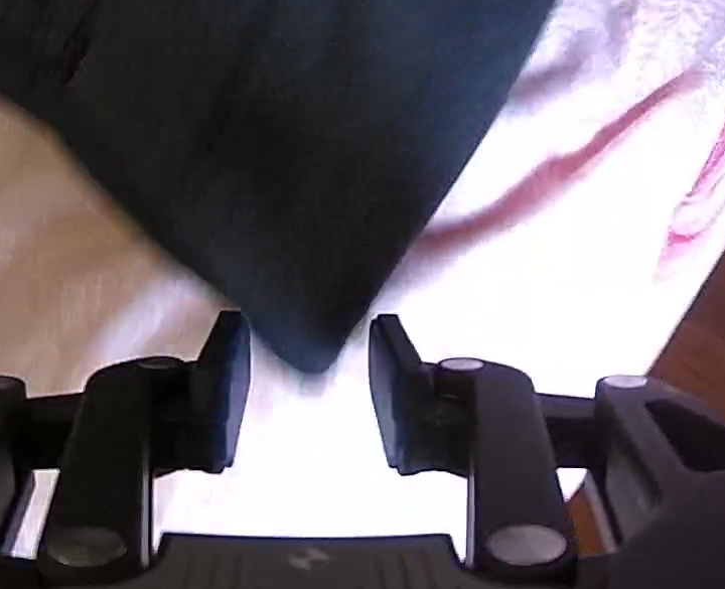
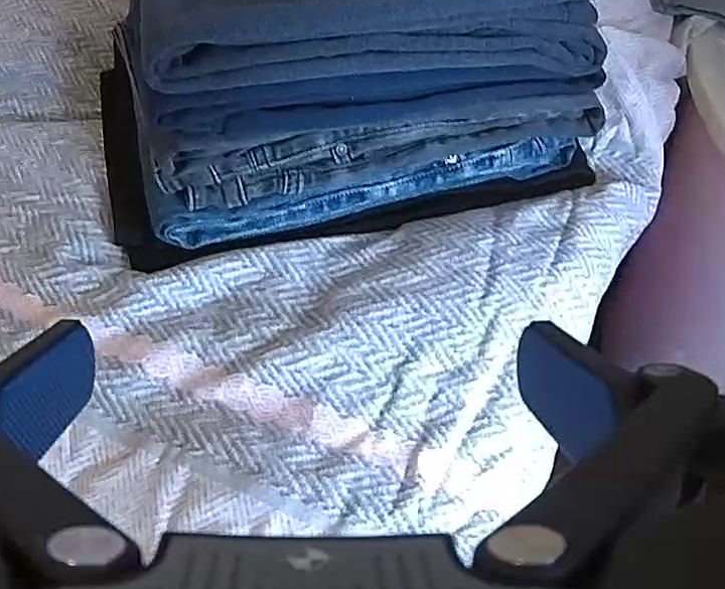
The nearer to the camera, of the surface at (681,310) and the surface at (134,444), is the surface at (134,444).
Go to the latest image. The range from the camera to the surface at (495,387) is 483 mm.
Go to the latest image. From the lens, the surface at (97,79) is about 603 mm away.
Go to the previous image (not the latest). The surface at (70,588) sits 60 mm from the camera.
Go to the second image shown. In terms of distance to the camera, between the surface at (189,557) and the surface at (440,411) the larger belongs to the surface at (440,411).
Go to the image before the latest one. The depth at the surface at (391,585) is 64 mm.
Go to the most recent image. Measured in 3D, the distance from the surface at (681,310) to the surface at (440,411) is 344 mm.
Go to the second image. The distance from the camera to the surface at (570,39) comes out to 472 mm.
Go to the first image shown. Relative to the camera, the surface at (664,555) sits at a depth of 63 mm.
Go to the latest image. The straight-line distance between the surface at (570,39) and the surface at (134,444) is 387 mm.
